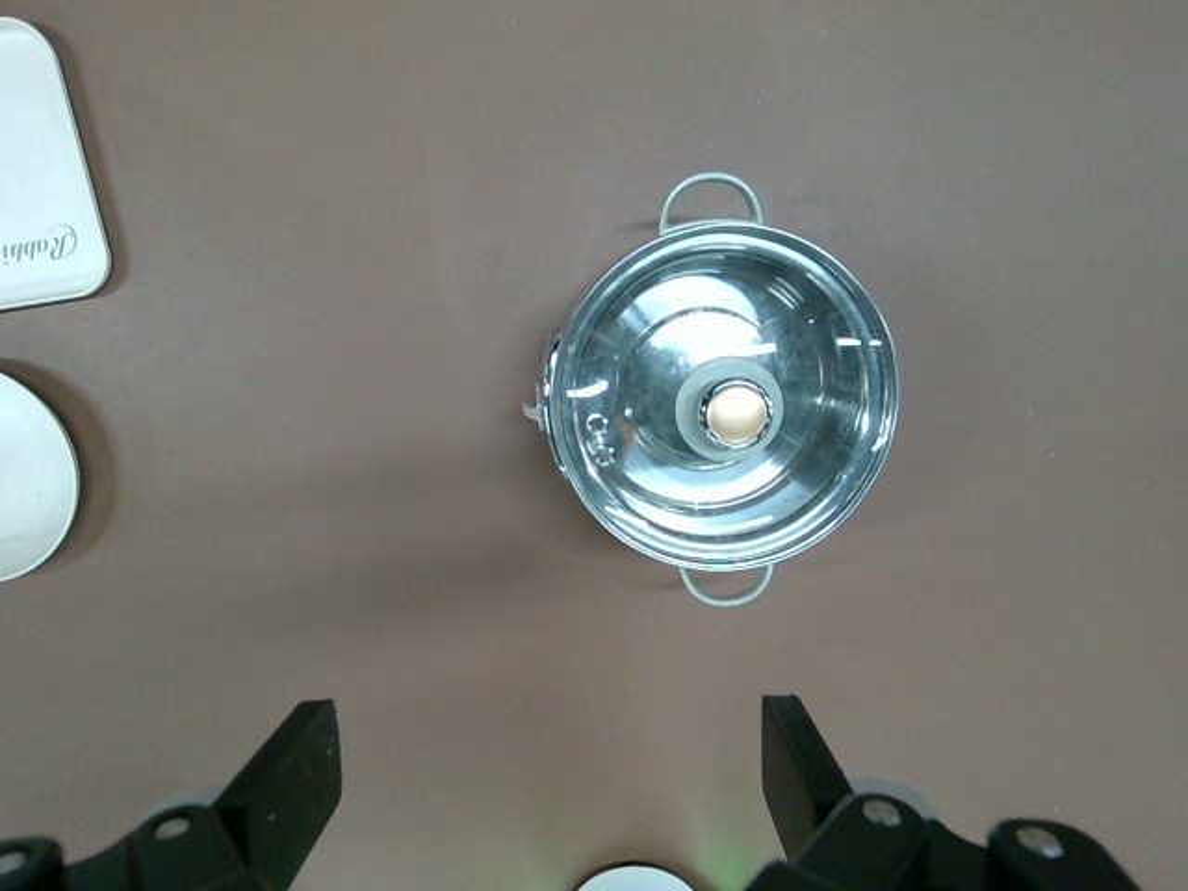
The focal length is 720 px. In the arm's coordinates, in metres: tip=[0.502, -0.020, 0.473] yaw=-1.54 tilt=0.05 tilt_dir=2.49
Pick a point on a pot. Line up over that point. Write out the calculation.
Pot: at (715, 409)
Spot straight below the gripper: (594, 454)
Error right in the picture ≈ 0.077 m
Error up in the picture ≈ 0.039 m
Picture right, in the arm's axes = (cos(yaw), sin(yaw)) = (cos(-1.54), sin(-1.54)) = (0.031, -1.000)
Picture up, in the arm's axes = (-sin(yaw), cos(yaw)) = (1.000, 0.031)
Move = error right · picture right + error up · picture up = 0.077 · (0.031, -1.000) + 0.039 · (1.000, 0.031) = (0.041, -0.076) m
New position = tip + move = (0.502, -0.020) + (0.041, -0.076) = (0.543, -0.096) m
Length of the move = √(0.041² + (-0.076)²) = 0.086 m
Lined up before the move (within 0.02 m)? 0.086 ≥ 0.02, so no
